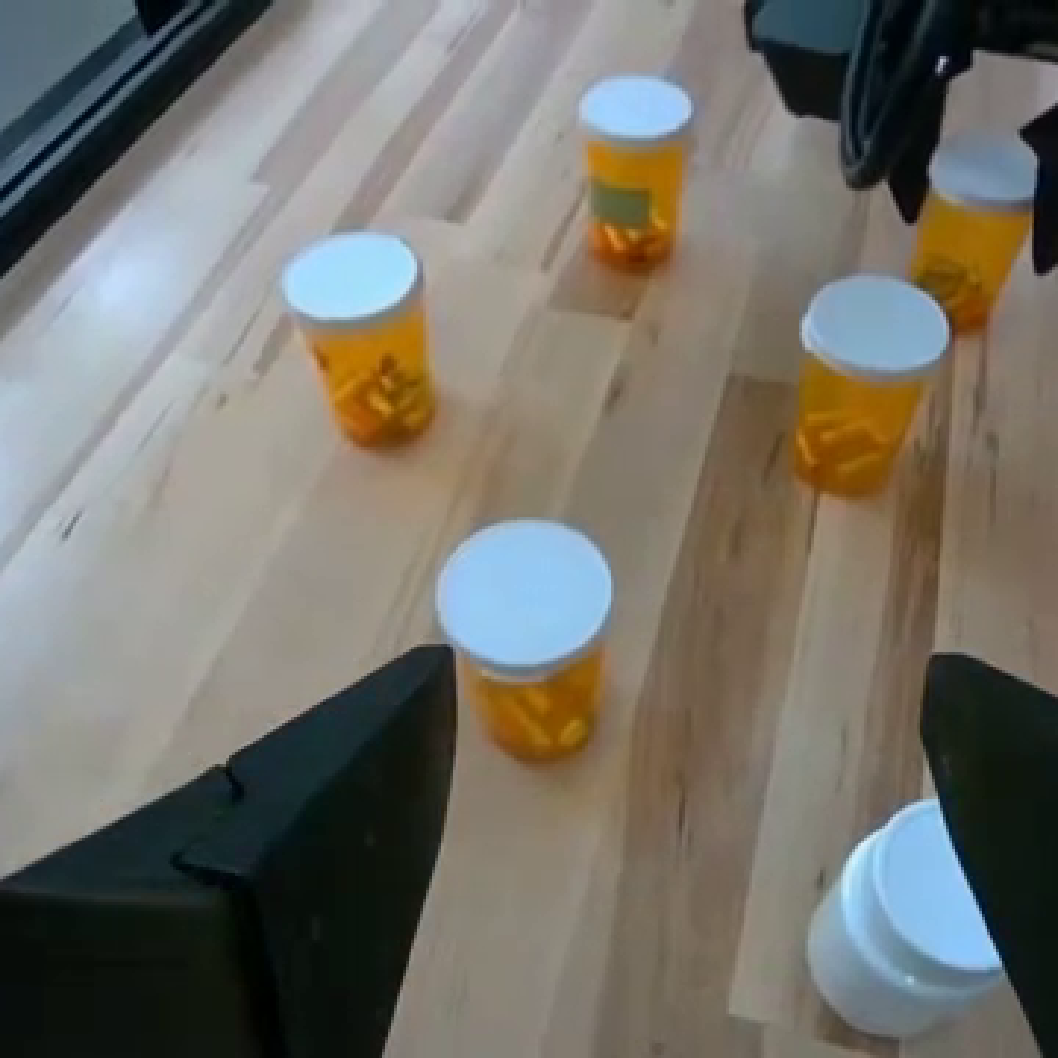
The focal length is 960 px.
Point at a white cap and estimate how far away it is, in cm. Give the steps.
Position in the image: (524, 589)
Edges: (436, 601), (609, 601)
Size in the image = 609 - 436 = 173 px
Physical size ≈ 4.4 cm
Distance from the camera = focal length * physical size / size in the image = 960 * 4.4 / 173 = 24.4 cm
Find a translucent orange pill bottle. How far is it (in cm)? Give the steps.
Position in the image: (633, 107)
Edges: (636, 77), (636, 268)
Size in the image = 268 - 77 = 191 px
Physical size ≈ 7.5 cm
Distance from the camera = focal length * physical size / size in the image = 960 * 7.5 / 191 = 37.7 cm
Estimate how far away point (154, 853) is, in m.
0.060
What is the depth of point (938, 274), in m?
0.377
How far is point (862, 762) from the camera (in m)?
0.283
